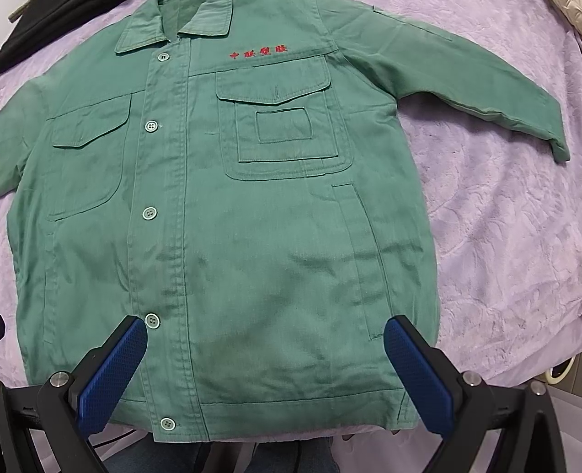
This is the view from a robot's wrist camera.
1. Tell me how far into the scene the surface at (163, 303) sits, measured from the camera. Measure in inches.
8.9in or so.
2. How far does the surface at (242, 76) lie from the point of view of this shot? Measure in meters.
It's roughly 0.271m from the lens.
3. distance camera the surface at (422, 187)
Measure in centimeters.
About 25.6cm from the camera.
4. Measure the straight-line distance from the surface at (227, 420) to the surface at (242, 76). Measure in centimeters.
Looks like 34.7cm.
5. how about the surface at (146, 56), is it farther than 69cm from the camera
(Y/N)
N
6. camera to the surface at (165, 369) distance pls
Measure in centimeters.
About 21.3cm from the camera.
